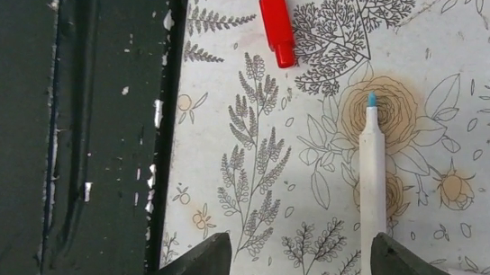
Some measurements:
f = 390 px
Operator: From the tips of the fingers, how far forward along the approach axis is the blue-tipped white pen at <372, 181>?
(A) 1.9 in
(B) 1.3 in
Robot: A
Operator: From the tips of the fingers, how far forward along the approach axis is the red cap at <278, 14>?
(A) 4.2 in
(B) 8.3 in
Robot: A
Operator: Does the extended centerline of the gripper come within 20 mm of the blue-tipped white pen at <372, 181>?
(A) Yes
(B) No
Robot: B
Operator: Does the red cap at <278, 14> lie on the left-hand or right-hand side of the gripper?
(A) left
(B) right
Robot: A
